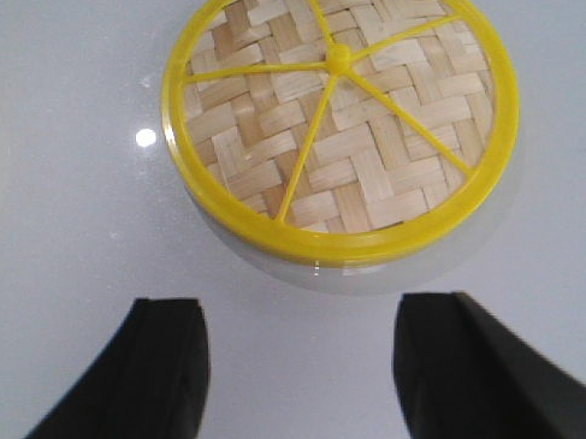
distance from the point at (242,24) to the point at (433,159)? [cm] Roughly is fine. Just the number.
15
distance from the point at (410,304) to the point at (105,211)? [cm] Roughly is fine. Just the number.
28
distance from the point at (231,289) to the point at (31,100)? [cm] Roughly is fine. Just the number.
19
